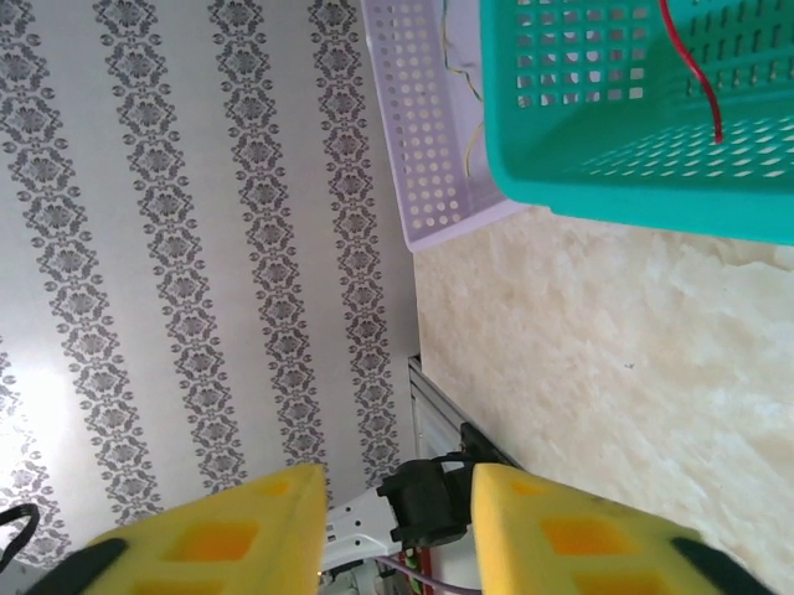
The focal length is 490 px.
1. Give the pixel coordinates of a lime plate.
The camera can't see the lime plate from here.
2. Tell me the up/down offset of the teal basket located at (645, 138) relative to the end effector's line of sight in the wrist image. Give it in mm. Roughly is fine. Use a full sentence.
In the wrist camera image, the vertical offset of the teal basket located at (645, 138) from the gripper's pointing line is 38 millimetres up.
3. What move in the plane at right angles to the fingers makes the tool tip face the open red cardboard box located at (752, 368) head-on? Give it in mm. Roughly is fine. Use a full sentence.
I can't spot any open red cardboard box.
